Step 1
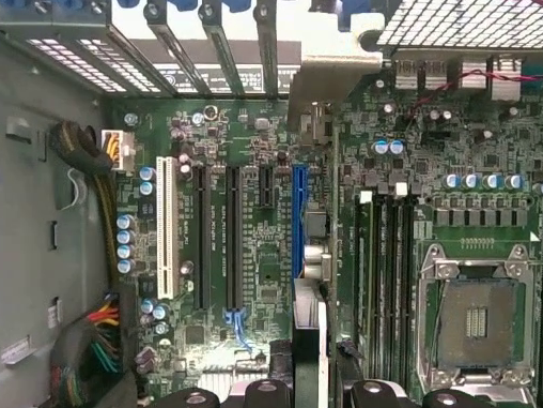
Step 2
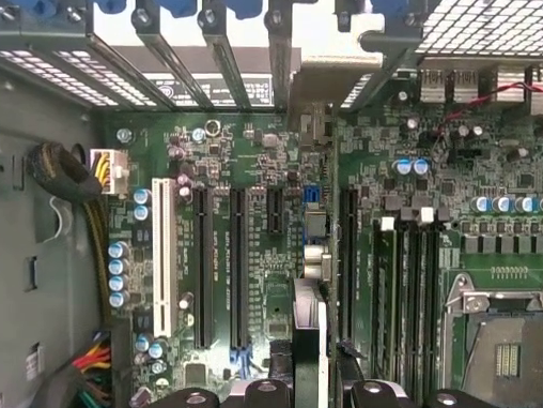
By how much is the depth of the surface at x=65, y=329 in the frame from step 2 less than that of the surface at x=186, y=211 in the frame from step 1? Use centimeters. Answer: 5.9cm
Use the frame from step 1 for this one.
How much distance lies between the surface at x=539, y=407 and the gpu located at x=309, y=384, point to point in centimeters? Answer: approximately 22.8cm
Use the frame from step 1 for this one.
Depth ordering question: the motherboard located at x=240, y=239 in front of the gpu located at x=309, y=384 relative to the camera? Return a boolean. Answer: false
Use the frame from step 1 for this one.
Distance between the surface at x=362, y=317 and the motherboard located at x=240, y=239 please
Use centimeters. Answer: approximately 9.3cm
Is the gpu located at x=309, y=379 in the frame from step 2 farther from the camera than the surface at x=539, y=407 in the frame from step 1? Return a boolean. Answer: false
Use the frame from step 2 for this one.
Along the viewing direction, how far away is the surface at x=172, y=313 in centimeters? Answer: approximately 23.0cm
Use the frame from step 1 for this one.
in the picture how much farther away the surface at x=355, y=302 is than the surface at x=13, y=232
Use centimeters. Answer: approximately 8.3cm
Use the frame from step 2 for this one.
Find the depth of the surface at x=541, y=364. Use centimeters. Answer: approximately 23.3cm
